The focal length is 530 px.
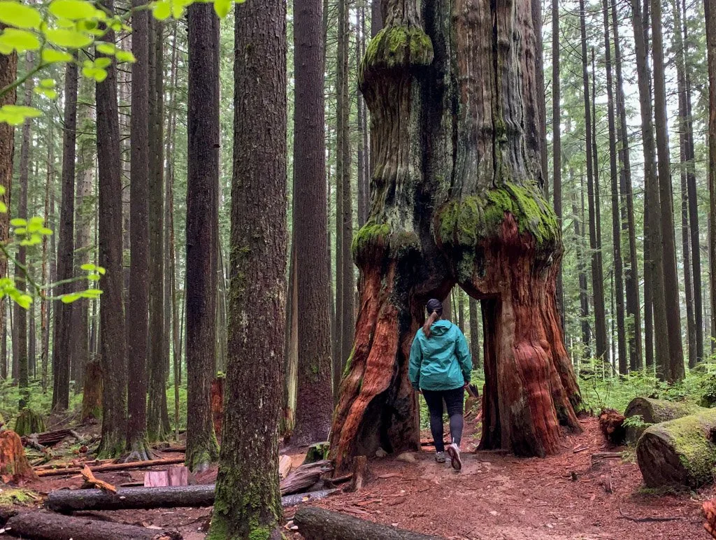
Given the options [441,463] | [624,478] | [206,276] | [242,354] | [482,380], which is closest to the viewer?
[242,354]

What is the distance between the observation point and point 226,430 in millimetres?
4766

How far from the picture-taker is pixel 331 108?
28.3 meters

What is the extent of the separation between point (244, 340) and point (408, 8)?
6.09 metres

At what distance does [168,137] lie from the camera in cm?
2159

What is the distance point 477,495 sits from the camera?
6000mm

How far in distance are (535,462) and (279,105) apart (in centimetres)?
535

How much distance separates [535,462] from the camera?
22.6ft

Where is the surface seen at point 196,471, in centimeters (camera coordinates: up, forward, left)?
(-325, 862, 261)

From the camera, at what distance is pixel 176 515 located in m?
6.33

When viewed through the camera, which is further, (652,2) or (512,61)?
(652,2)

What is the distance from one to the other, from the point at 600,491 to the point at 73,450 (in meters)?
10.9

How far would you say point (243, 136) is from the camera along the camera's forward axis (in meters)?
4.89

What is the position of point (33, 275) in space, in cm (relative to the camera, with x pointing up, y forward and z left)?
(-28, 2533, 1535)

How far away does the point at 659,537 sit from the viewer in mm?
4410

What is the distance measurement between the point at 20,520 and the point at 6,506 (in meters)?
0.78

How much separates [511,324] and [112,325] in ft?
25.6

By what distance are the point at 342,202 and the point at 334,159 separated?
838 centimetres

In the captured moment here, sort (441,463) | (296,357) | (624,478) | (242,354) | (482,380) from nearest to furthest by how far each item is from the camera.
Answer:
1. (242,354)
2. (624,478)
3. (441,463)
4. (296,357)
5. (482,380)

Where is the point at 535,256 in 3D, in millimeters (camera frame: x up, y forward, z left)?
(189, 7422, -2459)

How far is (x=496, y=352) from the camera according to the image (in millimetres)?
7602

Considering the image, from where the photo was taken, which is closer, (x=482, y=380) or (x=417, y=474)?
(x=417, y=474)

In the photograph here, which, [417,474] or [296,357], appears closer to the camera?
[417,474]
